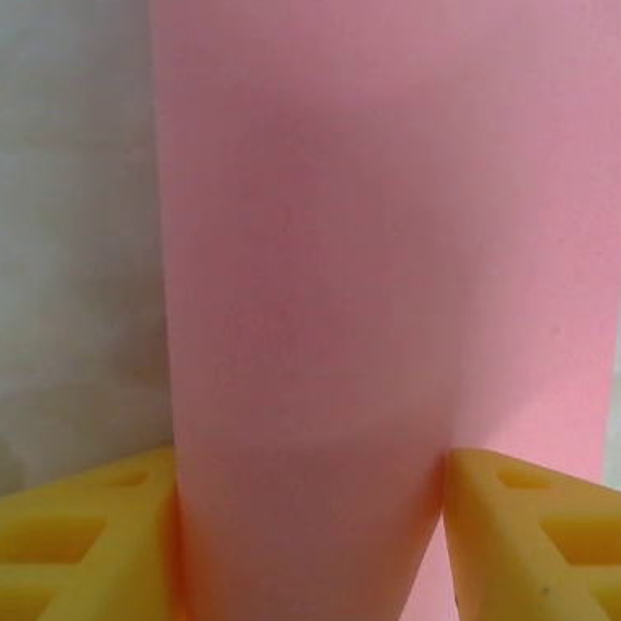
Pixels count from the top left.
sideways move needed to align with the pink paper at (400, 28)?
Just about 9 mm right.
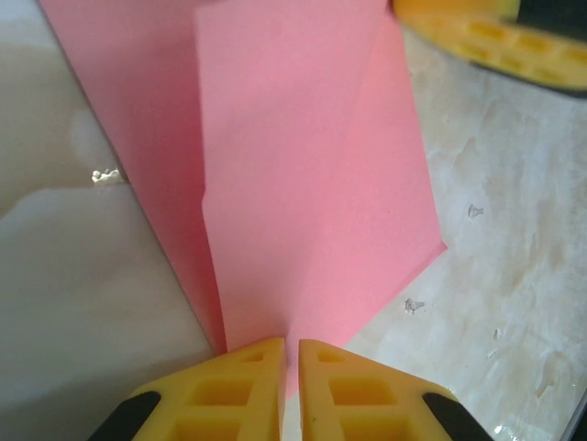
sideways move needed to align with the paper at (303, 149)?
Just about 3 mm right.
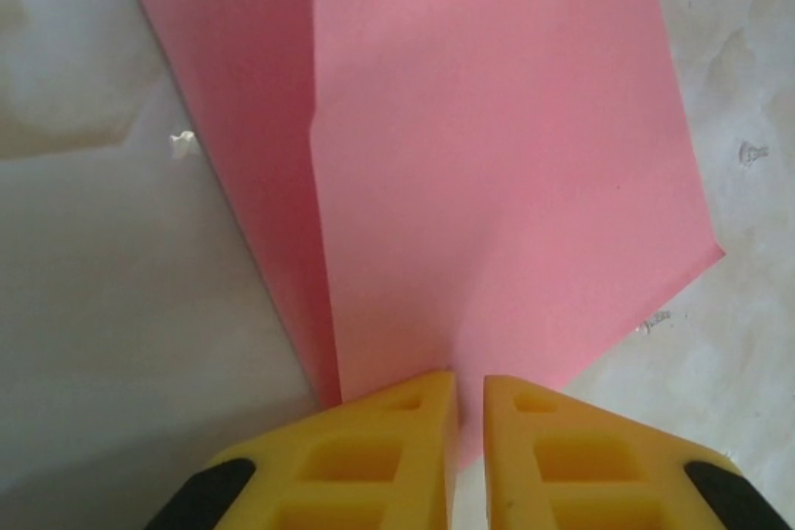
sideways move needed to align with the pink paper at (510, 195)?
Just about 7 mm right.
